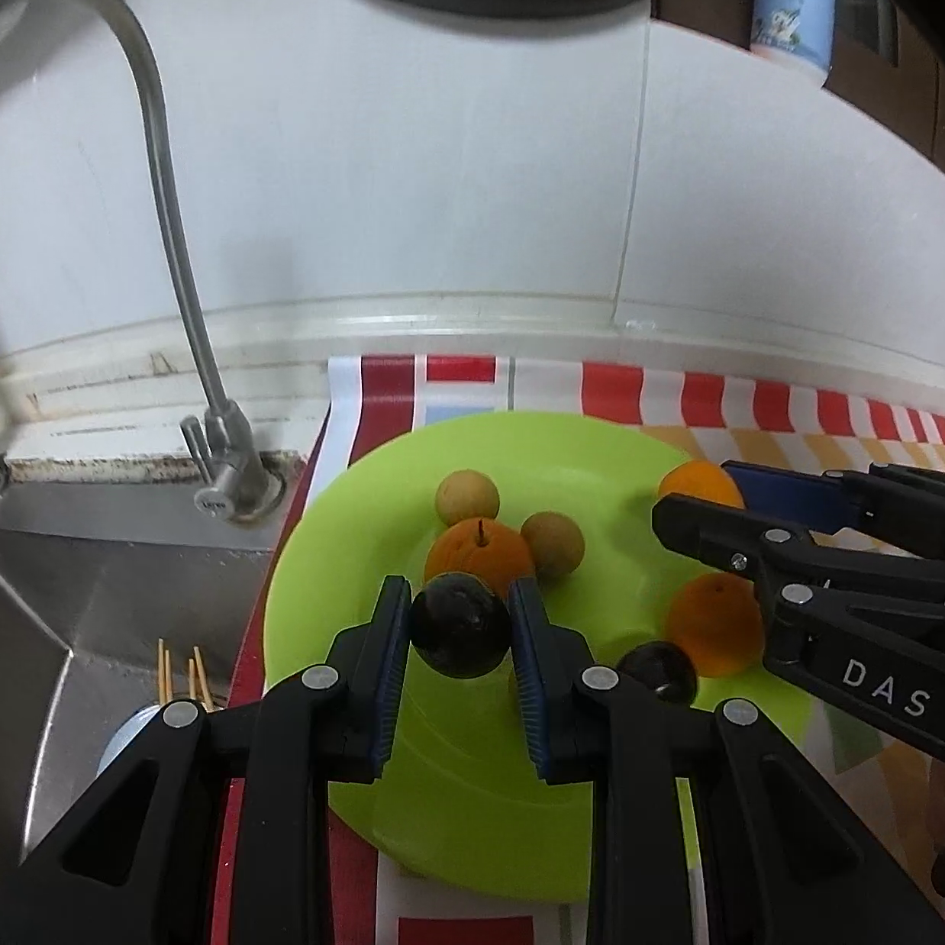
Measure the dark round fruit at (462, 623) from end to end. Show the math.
Actual span ~ 2.4 cm
Edge pixels: (428, 665), (491, 589)
Apparent span = sqrt((491 - 428)**2 + (665 - 589)**2) = 99 px
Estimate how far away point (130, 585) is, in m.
0.20
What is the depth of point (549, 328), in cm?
27.4
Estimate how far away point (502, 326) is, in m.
0.27
